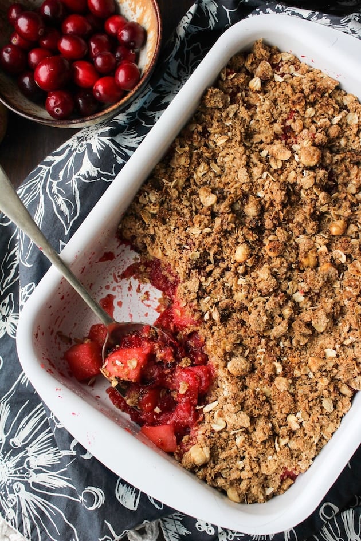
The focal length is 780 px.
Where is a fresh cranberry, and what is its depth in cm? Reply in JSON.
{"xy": [53, 72], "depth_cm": 41.0}
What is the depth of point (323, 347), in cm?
38.6
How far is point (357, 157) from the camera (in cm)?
39.2
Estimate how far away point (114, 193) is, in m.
0.384
